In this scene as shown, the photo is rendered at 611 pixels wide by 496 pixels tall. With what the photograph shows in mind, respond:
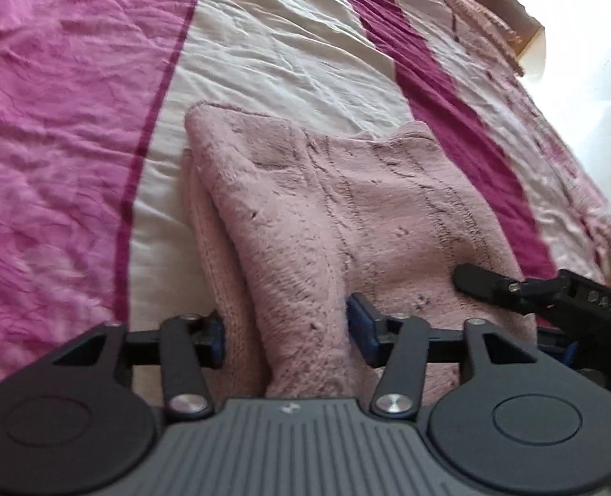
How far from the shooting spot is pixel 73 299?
0.14 m

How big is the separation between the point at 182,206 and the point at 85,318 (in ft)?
0.29

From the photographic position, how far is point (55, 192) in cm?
16.9

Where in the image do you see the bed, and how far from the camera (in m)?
[49,115], 0.190 m

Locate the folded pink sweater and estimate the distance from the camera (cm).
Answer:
(333, 209), 18.3 cm

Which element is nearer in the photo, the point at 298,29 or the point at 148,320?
the point at 148,320

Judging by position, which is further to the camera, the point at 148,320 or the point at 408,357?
the point at 148,320

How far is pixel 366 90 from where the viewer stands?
0.38 meters

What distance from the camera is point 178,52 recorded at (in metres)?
0.28

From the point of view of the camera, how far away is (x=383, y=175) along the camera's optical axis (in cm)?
21.6

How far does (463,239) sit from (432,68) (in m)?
0.48

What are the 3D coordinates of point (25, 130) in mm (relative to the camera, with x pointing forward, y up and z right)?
(174, 76, -192)

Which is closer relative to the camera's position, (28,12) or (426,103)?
(28,12)

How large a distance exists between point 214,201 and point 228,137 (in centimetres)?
4.1

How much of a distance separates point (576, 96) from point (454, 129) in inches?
68.16

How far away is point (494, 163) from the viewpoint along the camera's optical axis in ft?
1.38

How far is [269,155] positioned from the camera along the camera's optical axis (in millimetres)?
181

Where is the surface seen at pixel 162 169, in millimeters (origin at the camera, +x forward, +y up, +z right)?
(208, 49, -91)

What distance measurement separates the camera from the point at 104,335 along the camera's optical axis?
0.276ft
